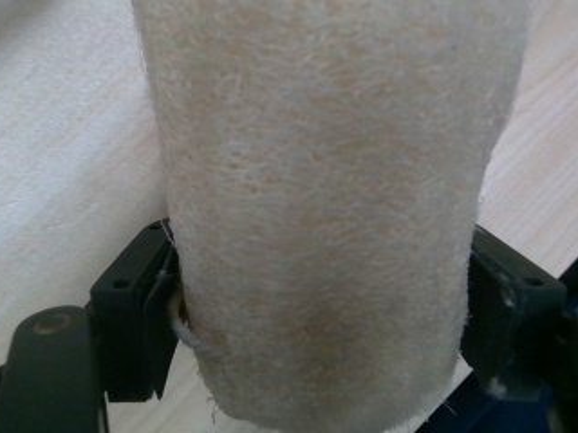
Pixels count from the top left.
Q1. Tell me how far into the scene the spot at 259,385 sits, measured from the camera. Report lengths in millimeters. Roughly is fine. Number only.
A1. 63

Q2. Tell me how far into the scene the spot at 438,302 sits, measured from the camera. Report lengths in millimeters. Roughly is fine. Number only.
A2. 62

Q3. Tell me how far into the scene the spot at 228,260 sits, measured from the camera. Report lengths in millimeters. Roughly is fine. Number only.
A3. 57

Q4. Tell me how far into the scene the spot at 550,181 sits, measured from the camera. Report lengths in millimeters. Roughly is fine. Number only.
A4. 140

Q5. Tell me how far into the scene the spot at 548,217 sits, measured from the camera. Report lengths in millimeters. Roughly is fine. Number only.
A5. 143

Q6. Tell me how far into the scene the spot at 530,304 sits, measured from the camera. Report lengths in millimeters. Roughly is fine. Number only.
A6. 69

